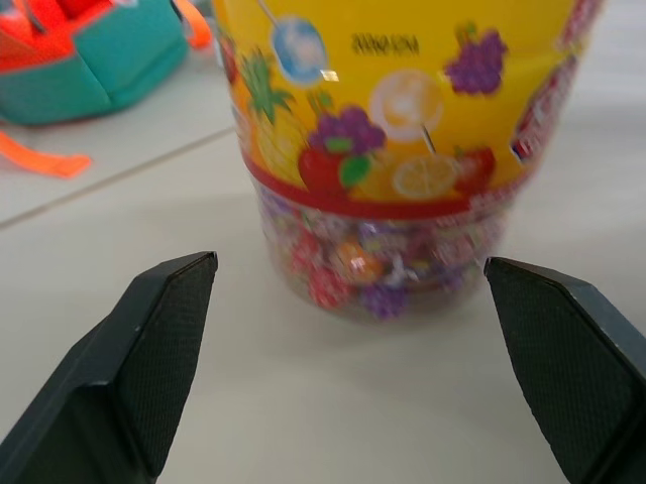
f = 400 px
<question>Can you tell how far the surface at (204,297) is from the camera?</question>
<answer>9.3 cm</answer>
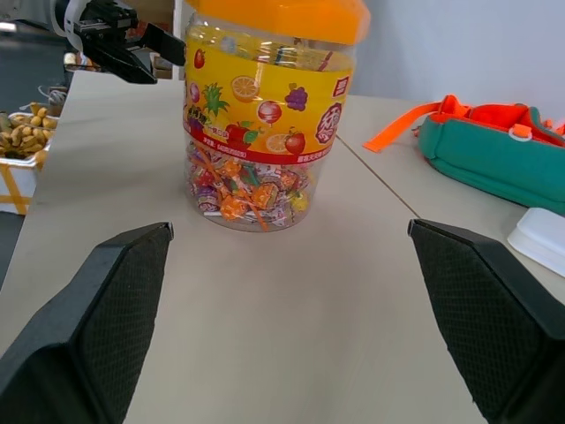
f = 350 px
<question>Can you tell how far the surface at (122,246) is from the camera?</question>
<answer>7.5 cm</answer>
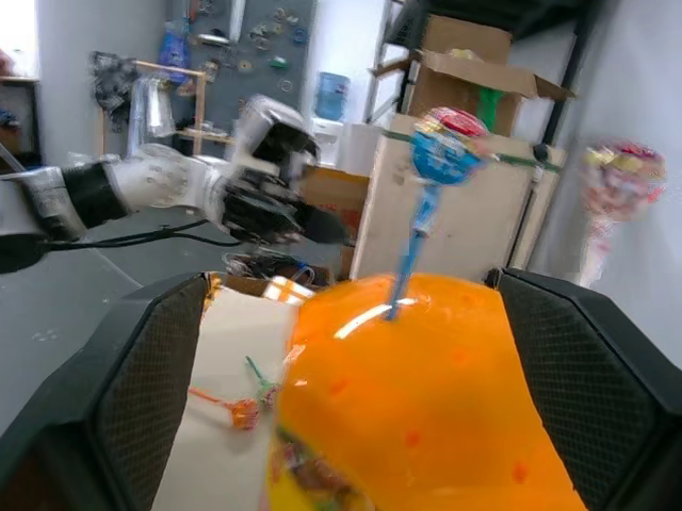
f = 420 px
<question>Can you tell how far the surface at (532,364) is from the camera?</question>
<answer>8.8 cm</answer>
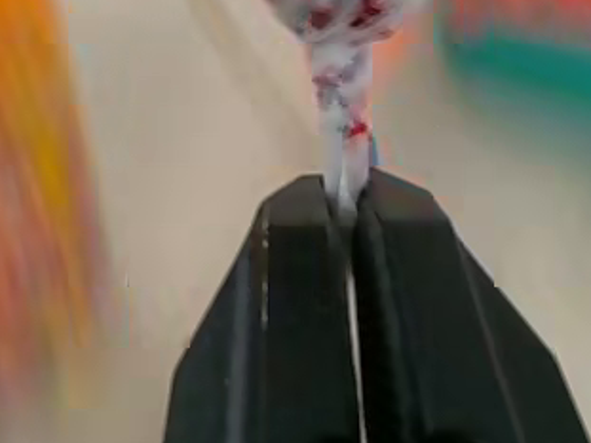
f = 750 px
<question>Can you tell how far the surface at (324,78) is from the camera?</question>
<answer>9.0 cm</answer>
